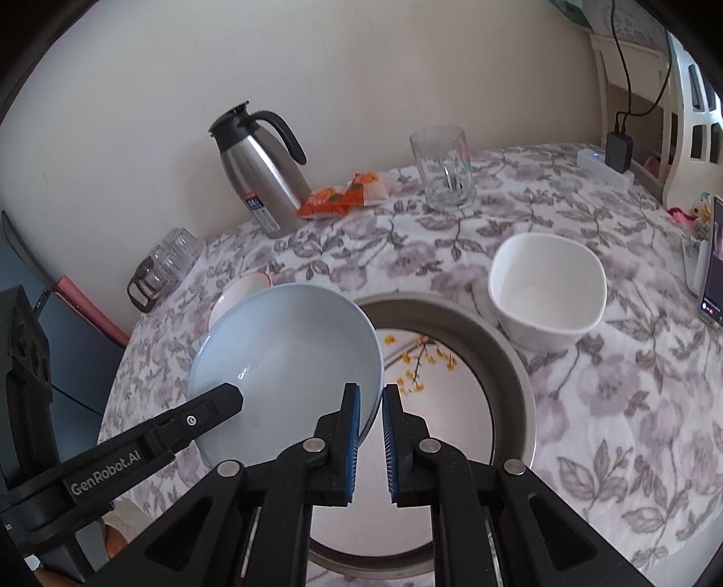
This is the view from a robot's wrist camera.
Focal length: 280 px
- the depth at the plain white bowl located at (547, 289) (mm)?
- It's about 251 mm away.
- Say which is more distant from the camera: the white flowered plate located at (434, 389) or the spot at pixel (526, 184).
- The spot at pixel (526, 184) is farther.
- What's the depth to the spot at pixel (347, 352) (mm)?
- About 149 mm.
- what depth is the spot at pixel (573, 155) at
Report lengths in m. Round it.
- The spot at pixel (573, 155) sits about 0.36 m away.
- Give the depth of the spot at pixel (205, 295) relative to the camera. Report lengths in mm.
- It's about 510 mm away.
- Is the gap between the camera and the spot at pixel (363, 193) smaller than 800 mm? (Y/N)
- Y
